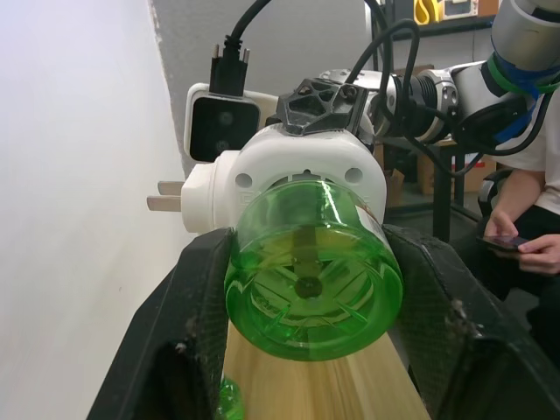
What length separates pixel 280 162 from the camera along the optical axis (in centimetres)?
10.8

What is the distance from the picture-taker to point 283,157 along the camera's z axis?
0.352ft

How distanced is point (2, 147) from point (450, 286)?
0.259 metres

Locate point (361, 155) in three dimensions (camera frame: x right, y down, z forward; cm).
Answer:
(2.5, -1.7, 10.5)

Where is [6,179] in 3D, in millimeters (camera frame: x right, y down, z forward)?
(-172, -20, 213)

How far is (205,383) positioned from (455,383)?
46 millimetres

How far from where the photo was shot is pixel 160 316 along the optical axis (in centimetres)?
6.2

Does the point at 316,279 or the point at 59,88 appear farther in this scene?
the point at 59,88

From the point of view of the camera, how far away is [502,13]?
0.243 m

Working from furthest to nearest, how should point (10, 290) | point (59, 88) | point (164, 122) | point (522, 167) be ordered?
point (522, 167)
point (164, 122)
point (59, 88)
point (10, 290)

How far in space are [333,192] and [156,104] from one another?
0.489m

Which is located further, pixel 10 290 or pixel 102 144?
pixel 102 144

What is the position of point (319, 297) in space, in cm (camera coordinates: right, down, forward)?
(1.0, 2.1, 8.4)

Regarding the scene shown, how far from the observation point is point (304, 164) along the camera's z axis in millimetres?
106

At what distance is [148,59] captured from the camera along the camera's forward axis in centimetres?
49.5

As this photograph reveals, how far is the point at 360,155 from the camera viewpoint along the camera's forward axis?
0.345ft

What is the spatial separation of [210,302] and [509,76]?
0.299 m

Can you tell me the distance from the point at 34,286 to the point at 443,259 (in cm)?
26.7

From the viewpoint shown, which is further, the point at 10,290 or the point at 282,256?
the point at 10,290

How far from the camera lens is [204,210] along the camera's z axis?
13.2 cm

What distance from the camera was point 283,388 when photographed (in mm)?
326

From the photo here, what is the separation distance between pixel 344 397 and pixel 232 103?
267 mm

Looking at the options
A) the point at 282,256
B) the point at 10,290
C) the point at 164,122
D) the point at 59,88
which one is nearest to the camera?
the point at 282,256
